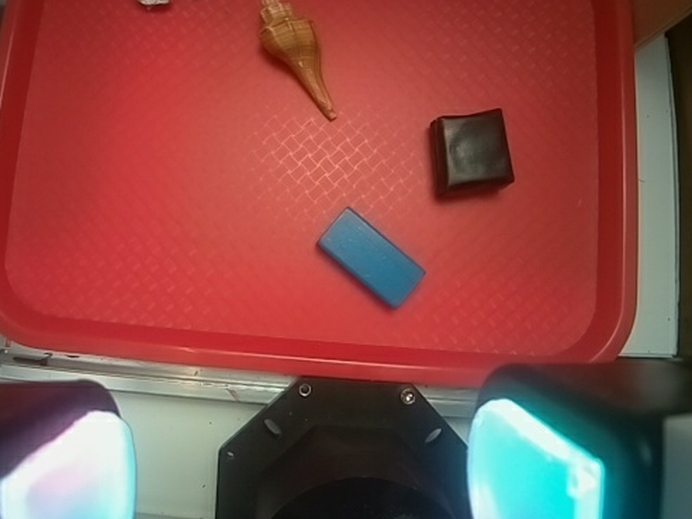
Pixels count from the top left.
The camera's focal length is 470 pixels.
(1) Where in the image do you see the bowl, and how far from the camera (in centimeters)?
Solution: I can't find the bowl in this picture.
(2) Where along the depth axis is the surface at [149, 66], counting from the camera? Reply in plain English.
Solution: Roughly 29 cm from the viewpoint.
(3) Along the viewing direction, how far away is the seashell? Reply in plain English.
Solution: Roughly 28 cm from the viewpoint.
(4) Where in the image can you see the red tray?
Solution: [282, 300]
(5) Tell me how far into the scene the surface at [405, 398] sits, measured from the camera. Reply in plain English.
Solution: That's 28 cm.
